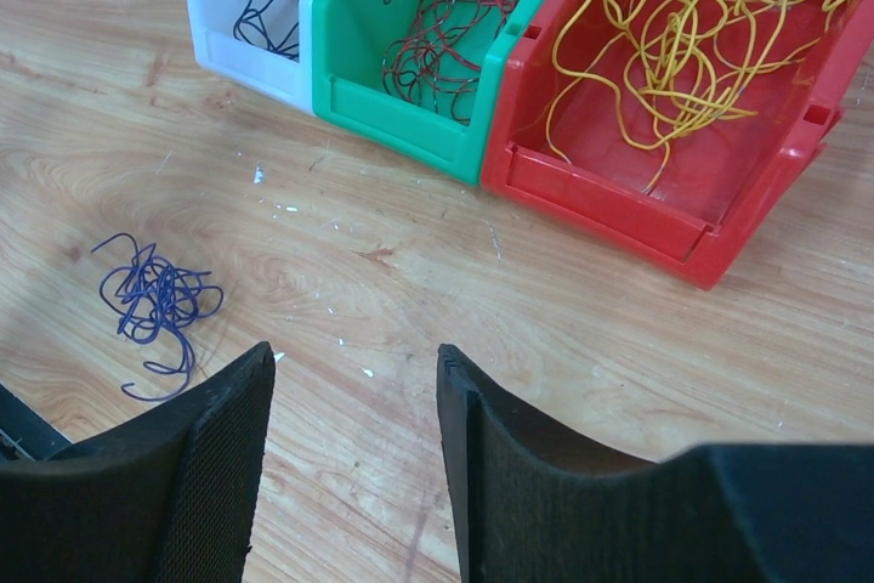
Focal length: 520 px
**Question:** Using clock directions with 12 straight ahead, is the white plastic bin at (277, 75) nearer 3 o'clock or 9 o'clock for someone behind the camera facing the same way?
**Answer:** 9 o'clock

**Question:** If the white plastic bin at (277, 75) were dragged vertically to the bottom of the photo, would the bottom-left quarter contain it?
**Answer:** Yes

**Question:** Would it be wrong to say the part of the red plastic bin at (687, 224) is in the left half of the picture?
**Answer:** Yes

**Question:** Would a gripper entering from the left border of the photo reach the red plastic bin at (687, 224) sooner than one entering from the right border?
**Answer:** No

